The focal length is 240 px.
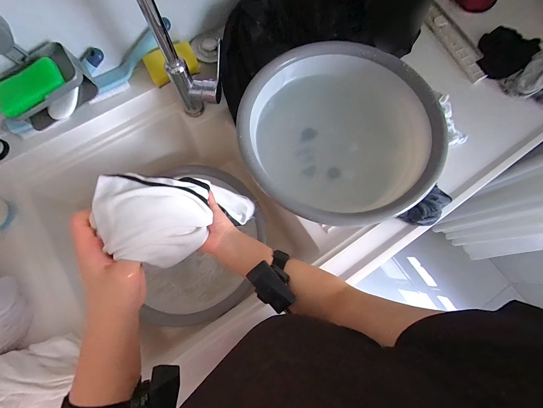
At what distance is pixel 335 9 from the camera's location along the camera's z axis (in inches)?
20.83

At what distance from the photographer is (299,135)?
543 mm

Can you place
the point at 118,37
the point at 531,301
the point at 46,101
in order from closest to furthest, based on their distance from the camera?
the point at 46,101
the point at 118,37
the point at 531,301

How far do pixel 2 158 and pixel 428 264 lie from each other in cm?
221.7

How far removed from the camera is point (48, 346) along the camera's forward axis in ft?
1.28

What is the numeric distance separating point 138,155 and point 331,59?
0.51 metres

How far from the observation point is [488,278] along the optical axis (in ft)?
4.57

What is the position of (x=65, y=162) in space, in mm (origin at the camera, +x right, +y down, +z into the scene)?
(-450, -90, 524)

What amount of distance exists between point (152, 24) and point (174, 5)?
0.929ft

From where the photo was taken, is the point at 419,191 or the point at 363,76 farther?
the point at 363,76

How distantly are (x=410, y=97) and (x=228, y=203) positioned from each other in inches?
16.77

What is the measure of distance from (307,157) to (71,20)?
0.49m

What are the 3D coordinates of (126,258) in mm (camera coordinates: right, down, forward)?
(-158, 59, 261)

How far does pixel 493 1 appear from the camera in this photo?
682 millimetres

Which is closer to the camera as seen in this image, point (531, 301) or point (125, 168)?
point (125, 168)

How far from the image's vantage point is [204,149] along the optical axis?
64.5cm

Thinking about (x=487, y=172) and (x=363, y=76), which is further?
(x=487, y=172)

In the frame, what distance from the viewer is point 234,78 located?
0.50 meters

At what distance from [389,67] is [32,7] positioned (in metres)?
0.62

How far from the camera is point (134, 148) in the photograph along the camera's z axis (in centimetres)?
60.2

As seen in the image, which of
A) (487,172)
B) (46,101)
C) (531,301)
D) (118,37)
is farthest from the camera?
(531,301)

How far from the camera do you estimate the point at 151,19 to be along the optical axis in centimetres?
35.6

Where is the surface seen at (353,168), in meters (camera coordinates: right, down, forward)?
(0.168, -0.072, 0.494)
